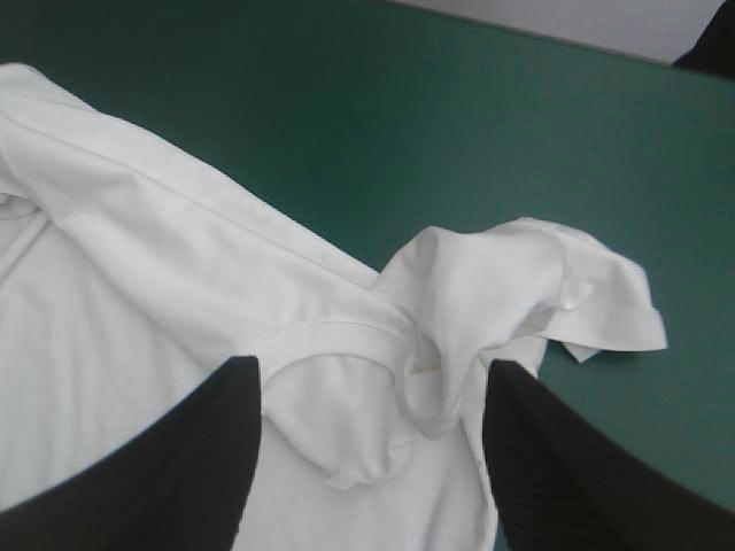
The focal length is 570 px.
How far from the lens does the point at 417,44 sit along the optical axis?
0.44 meters

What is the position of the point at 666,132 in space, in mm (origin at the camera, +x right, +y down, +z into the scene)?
(206, -80, 393)

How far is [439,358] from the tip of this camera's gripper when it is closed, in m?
0.19

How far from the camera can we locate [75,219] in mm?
391

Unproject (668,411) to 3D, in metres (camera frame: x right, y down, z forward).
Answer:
(0.176, 0.095, 0.334)

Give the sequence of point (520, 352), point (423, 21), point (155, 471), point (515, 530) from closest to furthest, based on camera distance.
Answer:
point (155, 471) → point (515, 530) → point (520, 352) → point (423, 21)

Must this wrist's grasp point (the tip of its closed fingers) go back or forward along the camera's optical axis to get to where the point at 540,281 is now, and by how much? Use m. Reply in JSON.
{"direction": "forward", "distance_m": 0.159}

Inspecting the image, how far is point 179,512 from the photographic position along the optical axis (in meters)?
0.07

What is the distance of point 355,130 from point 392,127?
27 millimetres

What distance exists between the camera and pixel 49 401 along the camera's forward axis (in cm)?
37.2

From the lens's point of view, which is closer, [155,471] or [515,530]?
[155,471]

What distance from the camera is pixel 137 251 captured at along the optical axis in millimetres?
384

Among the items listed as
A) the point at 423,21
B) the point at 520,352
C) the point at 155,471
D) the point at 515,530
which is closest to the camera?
the point at 155,471

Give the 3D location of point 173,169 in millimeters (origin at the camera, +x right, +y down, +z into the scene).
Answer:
(-137, -57, 407)

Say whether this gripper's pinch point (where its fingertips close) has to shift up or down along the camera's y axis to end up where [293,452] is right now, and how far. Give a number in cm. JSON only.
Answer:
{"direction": "down", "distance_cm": 9.2}

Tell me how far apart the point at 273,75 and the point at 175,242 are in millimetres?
157

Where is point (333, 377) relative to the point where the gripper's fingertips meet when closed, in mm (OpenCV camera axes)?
(-22, 48, 234)

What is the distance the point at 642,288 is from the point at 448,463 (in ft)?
0.49

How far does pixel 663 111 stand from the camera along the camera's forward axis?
1.308 ft

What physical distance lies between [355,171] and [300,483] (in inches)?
8.29

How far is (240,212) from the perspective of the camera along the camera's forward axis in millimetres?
396

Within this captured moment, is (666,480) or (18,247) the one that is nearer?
(666,480)

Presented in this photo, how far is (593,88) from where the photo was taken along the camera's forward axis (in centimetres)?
41.1

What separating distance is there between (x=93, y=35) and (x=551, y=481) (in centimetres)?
51.6

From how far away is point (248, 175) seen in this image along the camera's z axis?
16.46 inches

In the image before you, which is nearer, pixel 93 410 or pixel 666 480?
pixel 666 480

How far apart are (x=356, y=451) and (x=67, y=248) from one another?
0.25 meters
